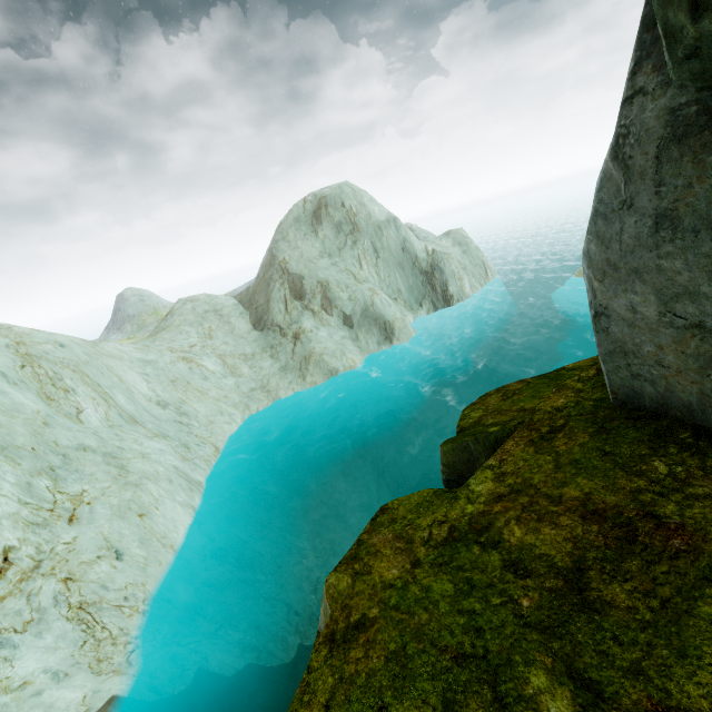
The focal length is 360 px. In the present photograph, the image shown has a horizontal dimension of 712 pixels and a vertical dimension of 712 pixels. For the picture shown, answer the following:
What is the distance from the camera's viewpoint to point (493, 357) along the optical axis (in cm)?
3453

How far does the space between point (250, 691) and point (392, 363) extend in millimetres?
19717

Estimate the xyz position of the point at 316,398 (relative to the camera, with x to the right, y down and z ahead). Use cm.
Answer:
(-272, 295, 2448)

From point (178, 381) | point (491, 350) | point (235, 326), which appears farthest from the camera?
point (491, 350)

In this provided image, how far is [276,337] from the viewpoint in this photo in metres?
27.8

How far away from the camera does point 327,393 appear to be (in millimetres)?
24812

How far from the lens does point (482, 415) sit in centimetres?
780

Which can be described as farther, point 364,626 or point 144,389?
point 144,389

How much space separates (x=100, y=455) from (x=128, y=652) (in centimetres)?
684

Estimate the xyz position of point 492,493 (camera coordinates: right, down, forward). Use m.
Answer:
(1.45, 1.46, 3.79)

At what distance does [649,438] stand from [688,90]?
2.77 metres

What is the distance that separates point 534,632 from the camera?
8.02ft

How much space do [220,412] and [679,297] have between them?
22.4 m

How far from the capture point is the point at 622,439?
347 cm

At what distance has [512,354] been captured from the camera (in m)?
35.6

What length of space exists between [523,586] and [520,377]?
1352 inches

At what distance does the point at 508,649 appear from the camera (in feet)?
7.93

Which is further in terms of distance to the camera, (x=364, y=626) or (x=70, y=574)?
(x=70, y=574)

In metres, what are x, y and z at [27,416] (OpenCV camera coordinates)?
(-12.03, 2.22, 13.02)

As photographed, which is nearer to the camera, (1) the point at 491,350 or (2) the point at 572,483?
(2) the point at 572,483

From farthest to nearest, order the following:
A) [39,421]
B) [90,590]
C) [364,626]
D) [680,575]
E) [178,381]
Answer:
1. [178,381]
2. [39,421]
3. [90,590]
4. [364,626]
5. [680,575]

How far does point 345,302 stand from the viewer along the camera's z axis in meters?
29.2

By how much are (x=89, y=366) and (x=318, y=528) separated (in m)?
13.9
